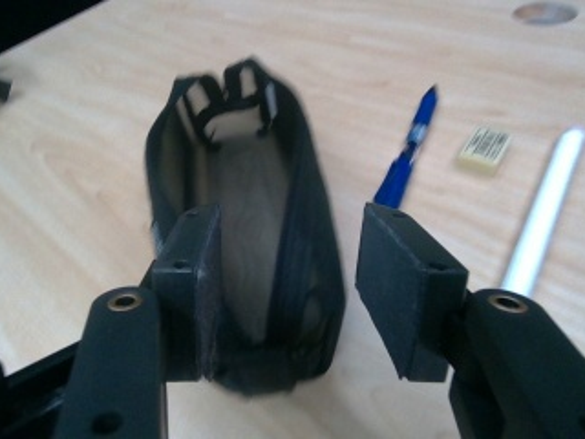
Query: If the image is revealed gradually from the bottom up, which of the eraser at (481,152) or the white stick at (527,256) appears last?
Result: the eraser
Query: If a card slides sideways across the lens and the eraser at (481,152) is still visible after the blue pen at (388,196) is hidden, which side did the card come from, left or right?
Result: left
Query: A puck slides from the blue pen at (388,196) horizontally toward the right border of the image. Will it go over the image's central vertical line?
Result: no
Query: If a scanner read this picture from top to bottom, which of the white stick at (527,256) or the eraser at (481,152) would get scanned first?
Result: the eraser
